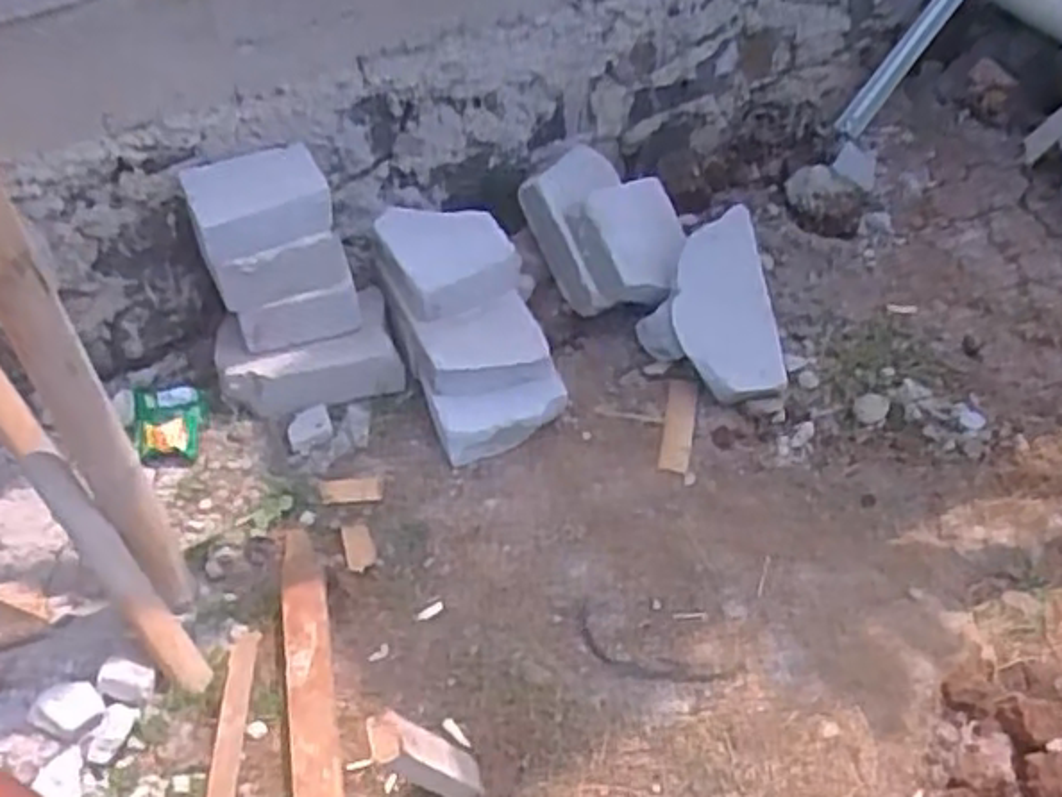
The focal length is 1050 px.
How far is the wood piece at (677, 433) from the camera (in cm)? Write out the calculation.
Edges: (684, 380), (671, 473)
Physical size ≈ 16.7 cm
Size in the image = √((684 − 671)² + (473 − 380)²) = 94 px
Depth = focal length × physical size ÷ size in the image = 1050 × 16.7 ÷ 94 = 186.5 cm
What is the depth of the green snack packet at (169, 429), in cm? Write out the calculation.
Edges: (170, 387), (169, 459)
Physical size ≈ 12.8 cm
Size in the image = √((170 − 169)² + (459 − 387)²) = 72 px
Depth = focal length × physical size ÷ size in the image = 1050 × 12.8 ÷ 72 = 186.7 cm
